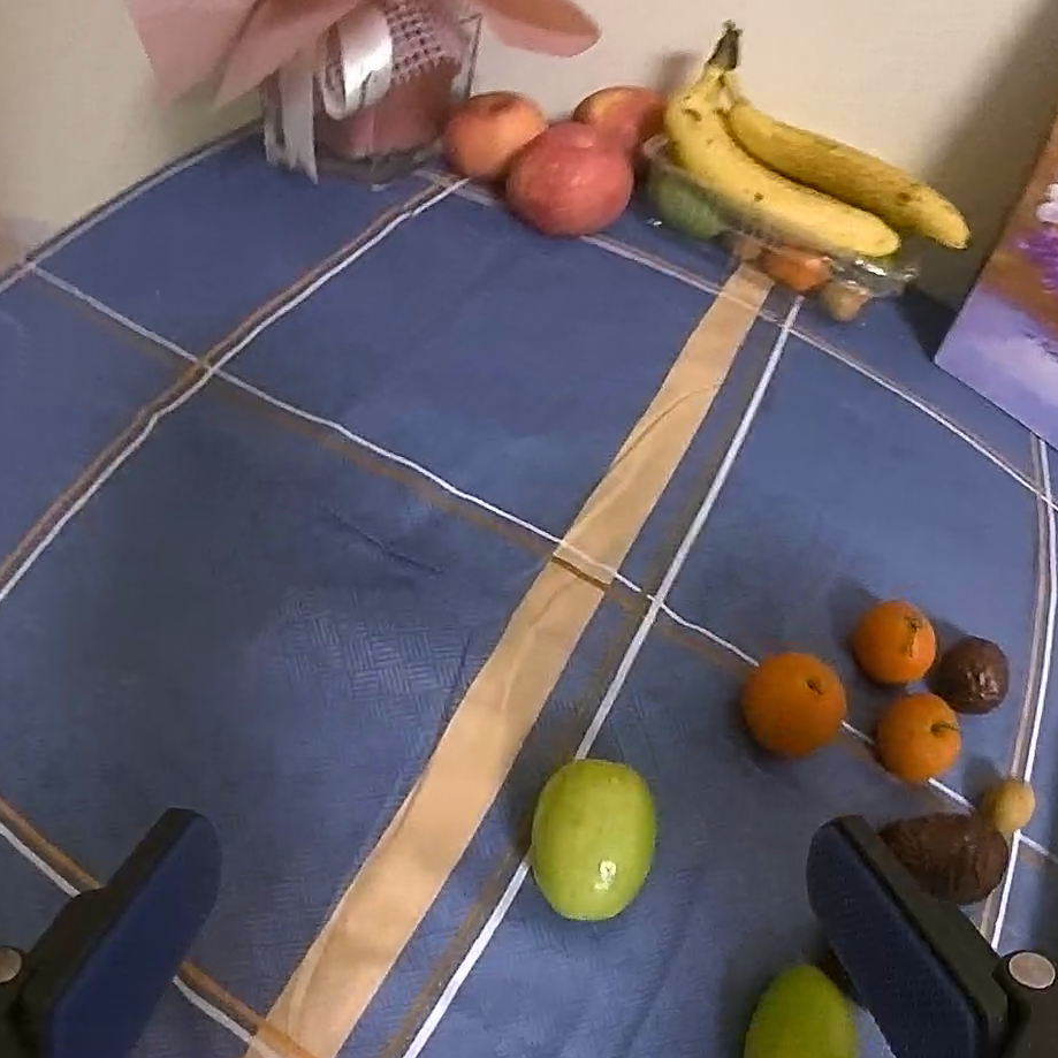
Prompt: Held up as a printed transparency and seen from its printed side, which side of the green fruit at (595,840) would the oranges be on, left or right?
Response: right

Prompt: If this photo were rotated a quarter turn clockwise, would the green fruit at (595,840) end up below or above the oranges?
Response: above

